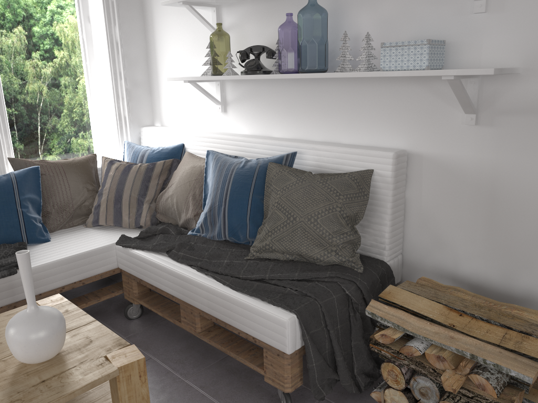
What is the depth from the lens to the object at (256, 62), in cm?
238.0
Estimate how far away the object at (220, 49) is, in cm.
250.4
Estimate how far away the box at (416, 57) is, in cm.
181.6
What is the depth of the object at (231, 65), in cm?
242.1
